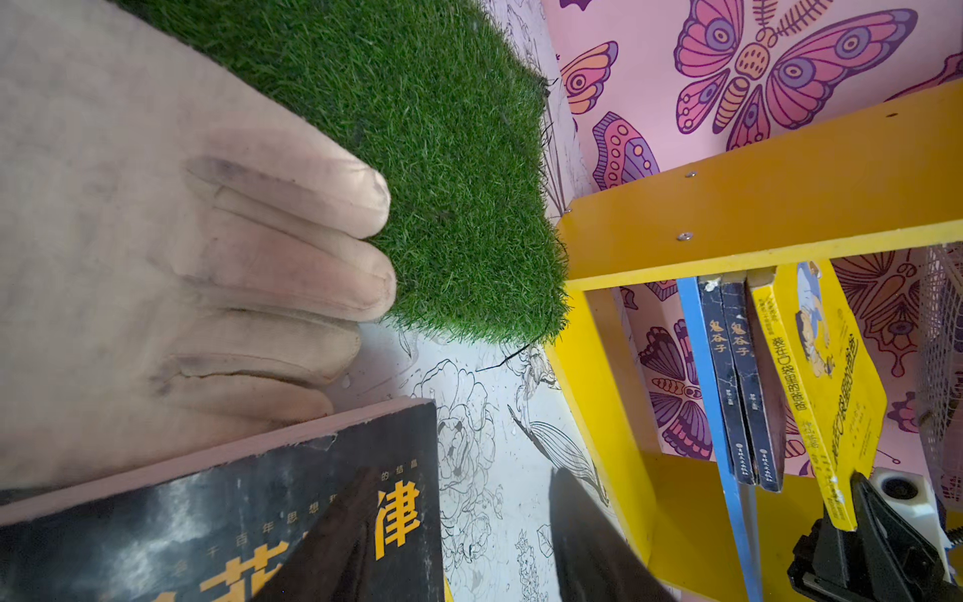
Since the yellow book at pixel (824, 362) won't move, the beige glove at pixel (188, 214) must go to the right in the image to meet it.
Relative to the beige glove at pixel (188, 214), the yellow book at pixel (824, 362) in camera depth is farther.
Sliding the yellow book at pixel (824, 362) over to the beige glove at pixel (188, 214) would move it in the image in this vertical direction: up.
